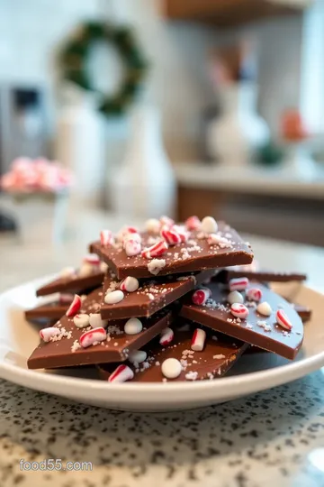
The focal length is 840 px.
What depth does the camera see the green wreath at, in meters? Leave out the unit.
2.16
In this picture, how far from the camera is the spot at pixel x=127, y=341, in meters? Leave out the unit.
0.81
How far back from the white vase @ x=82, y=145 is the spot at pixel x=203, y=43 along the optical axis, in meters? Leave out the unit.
0.42
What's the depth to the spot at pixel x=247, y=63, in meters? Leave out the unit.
2.15
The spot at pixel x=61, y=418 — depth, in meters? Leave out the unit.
0.82
